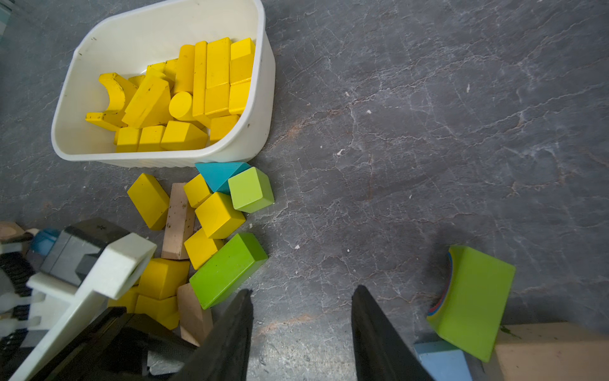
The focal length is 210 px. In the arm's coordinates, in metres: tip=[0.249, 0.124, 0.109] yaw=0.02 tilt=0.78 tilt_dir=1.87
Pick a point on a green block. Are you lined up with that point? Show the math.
Green block: at (227, 268)
Spot straight below the gripper: (330, 278)
Error right in the picture ≈ -0.085 m
Error up in the picture ≈ 0.008 m
Picture right, in the arm's axes = (cos(yaw), sin(yaw)) = (cos(0.02), sin(0.02)) = (1.000, 0.020)
Picture up, in the arm's axes = (-sin(yaw), cos(yaw)) = (-0.020, 1.000)
Move = error right · picture right + error up · picture up = -0.085 · (1.000, 0.020) + 0.008 · (-0.020, 1.000) = (-0.085, 0.006) m
New position = tip + move = (0.249, 0.124) + (-0.085, 0.006) = (0.164, 0.130) m
Distance to move = √((-0.085)² + 0.006²) = 0.085 m
Lined up (within 0.02 m)? 0.085 ≥ 0.02, so no
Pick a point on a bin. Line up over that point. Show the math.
Bin: at (261, 131)
Spot straight below the gripper: (330, 278)
Error right in the picture ≈ -0.060 m
Error up in the picture ≈ 0.125 m
Picture right, in the arm's axes = (cos(yaw), sin(yaw)) = (cos(0.02), sin(0.02)) = (1.000, 0.020)
Picture up, in the arm's axes = (-sin(yaw), cos(yaw)) = (-0.020, 1.000)
Move = error right · picture right + error up · picture up = -0.060 · (1.000, 0.020) + 0.125 · (-0.020, 1.000) = (-0.062, 0.124) m
New position = tip + move = (0.249, 0.124) + (-0.062, 0.124) = (0.187, 0.248) m
Distance to move = √((-0.062)² + 0.124²) = 0.139 m
Already lined up (within 0.02 m)? 0.139 ≥ 0.02, so no
